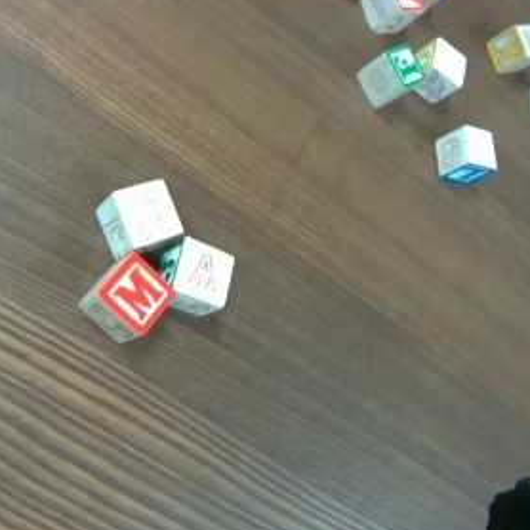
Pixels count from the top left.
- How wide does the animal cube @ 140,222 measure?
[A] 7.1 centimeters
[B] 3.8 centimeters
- B
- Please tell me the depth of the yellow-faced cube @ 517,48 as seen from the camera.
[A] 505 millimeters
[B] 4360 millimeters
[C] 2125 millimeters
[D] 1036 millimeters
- A
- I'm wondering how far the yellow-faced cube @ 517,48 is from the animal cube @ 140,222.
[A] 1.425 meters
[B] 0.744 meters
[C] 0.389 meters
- C
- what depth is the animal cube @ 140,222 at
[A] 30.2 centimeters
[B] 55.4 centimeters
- A
